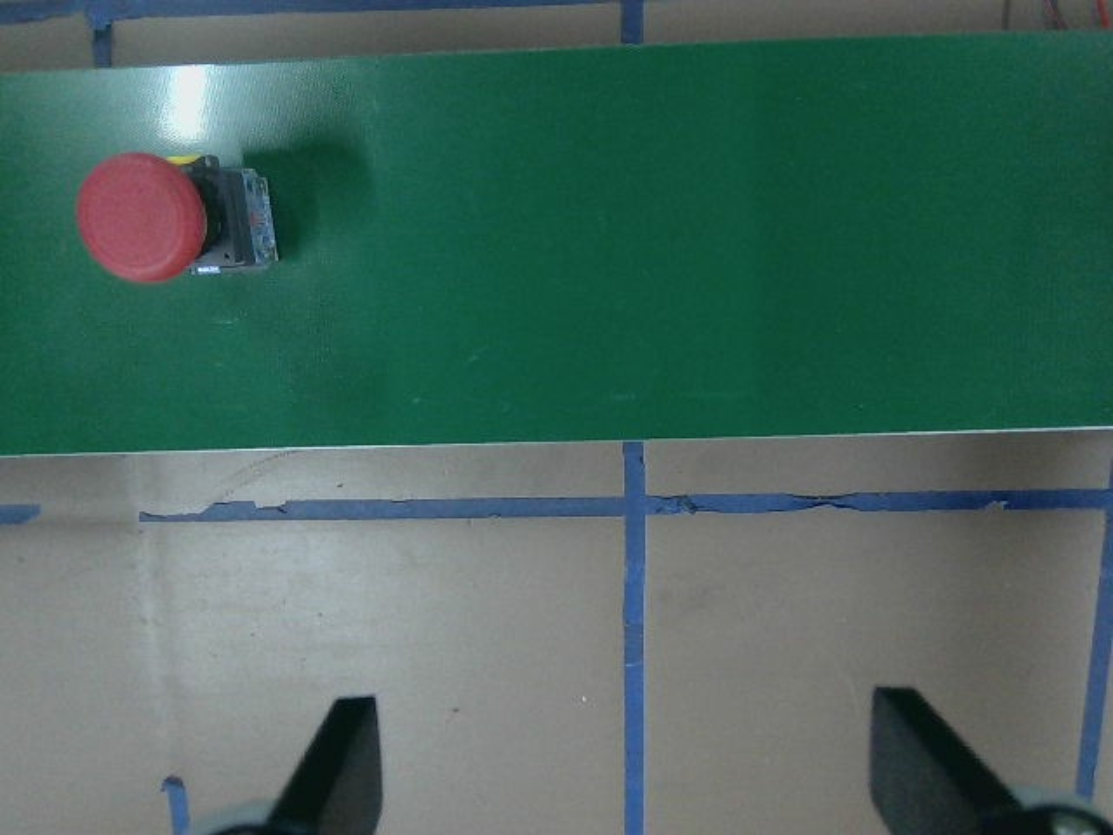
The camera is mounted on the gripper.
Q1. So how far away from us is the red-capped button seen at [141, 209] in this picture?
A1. 9.8 in

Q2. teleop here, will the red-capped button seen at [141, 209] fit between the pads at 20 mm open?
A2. No

